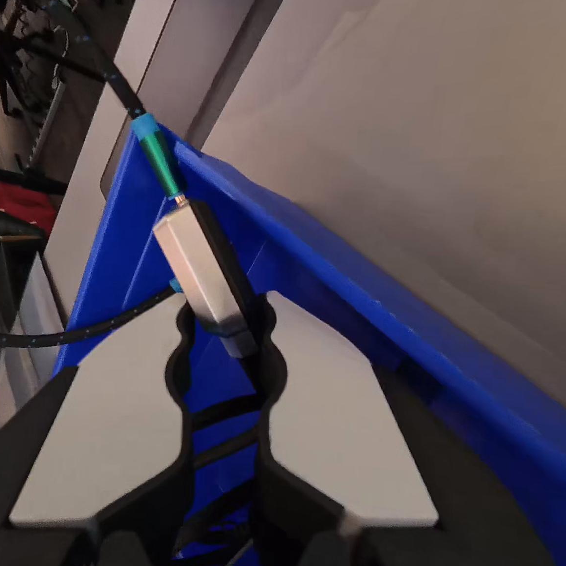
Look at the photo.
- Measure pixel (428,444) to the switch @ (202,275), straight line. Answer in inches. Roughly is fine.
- approximately 3 in
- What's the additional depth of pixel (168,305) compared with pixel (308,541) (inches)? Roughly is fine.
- approximately 2 in
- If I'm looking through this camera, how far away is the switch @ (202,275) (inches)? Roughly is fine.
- approximately 4 in
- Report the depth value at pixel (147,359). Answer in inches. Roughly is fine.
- approximately 4 in
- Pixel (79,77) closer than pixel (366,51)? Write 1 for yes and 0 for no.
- 0
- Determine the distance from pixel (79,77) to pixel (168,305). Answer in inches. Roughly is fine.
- approximately 93 in
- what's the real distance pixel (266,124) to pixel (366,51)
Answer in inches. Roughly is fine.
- approximately 3 in
